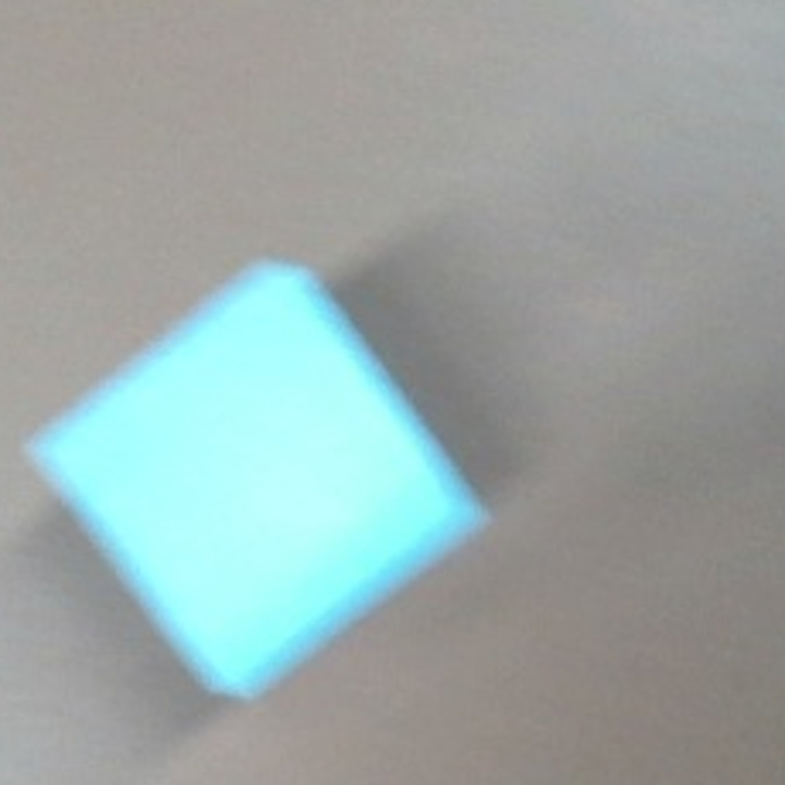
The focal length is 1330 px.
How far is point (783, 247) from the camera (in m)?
0.303
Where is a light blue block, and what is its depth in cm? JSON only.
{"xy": [247, 469], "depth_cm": 25.5}
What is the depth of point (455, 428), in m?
0.308
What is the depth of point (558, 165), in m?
0.303
